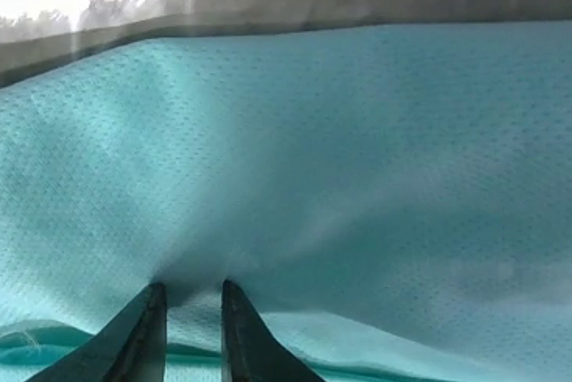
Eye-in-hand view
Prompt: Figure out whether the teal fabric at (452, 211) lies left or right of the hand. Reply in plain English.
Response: To reach the teal fabric at (452, 211), the hand has to go right.

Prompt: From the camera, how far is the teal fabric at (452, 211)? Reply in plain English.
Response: The teal fabric at (452, 211) has a depth from the camera of 11.8 cm.

